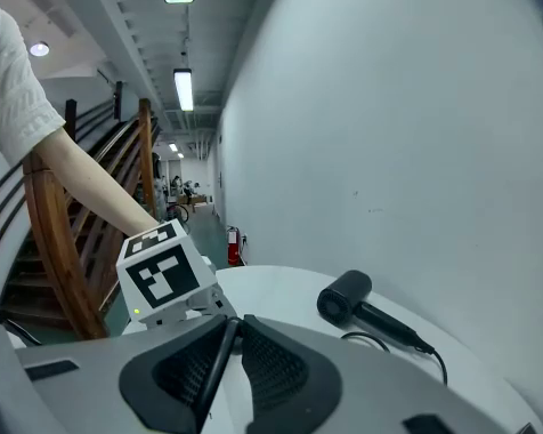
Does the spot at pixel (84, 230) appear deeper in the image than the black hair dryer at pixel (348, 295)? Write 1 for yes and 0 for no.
1
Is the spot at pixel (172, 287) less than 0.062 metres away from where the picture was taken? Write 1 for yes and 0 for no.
0
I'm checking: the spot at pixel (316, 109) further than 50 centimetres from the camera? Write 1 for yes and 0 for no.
1
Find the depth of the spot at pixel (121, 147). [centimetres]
It's about 126 centimetres away.
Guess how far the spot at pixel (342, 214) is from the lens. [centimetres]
55 centimetres or so.
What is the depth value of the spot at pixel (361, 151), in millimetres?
I'd say 463 millimetres.
